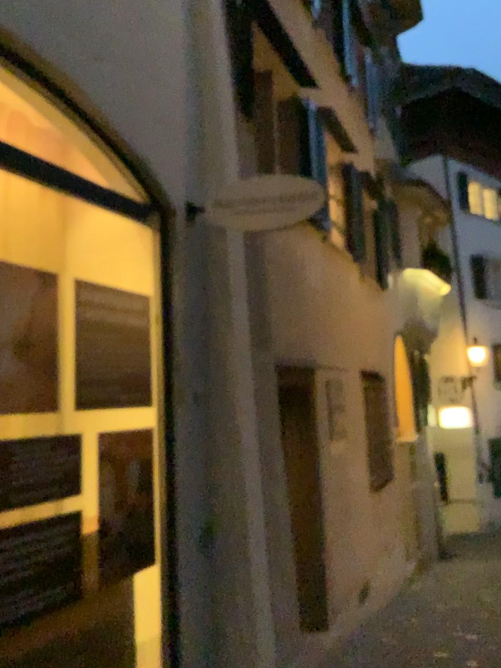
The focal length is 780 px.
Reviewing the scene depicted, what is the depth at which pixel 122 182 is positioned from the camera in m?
3.38

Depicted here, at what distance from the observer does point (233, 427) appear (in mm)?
4074

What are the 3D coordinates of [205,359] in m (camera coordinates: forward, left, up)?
(3.95, 0.23, -0.13)

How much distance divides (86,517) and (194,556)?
104cm

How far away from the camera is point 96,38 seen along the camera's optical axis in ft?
10.4

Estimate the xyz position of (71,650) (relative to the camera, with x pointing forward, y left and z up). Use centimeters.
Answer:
(293, 66, -117)

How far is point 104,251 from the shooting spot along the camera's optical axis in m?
3.90

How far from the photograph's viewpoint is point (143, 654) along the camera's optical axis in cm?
346

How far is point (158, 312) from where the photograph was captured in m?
3.68

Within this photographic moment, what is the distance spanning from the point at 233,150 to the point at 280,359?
1255mm

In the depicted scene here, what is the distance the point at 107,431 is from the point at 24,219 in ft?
4.00

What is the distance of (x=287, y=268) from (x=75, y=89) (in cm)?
210

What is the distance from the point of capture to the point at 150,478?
3532 millimetres

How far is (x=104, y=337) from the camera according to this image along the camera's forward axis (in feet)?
10.7

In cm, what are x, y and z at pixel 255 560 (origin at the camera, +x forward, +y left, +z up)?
(408, -2, -116)

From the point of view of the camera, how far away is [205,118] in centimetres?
413

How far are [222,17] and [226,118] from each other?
72 cm
